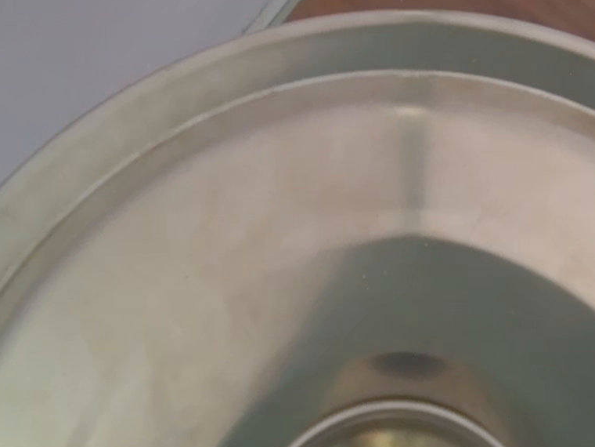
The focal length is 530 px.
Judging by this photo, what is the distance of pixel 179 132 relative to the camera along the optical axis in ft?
0.469

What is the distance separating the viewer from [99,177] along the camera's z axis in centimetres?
14.2

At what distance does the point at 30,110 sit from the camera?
312 millimetres

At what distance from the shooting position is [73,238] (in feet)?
0.460

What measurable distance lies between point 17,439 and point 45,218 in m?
0.048

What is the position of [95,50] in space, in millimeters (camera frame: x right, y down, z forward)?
(-108, -89, 323)

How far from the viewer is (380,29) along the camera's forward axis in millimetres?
138

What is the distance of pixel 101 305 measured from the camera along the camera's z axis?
13.8 centimetres

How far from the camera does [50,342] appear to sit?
13.7 centimetres

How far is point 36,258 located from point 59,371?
0.026 metres

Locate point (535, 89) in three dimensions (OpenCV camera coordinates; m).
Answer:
(0.063, -0.033, 0.129)

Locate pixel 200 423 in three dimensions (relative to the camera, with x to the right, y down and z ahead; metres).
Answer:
(-0.022, 0.045, 0.131)

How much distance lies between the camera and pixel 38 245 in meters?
0.139

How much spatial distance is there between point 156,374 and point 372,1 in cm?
31.4

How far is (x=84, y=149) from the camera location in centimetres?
14.1

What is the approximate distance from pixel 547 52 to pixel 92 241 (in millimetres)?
123
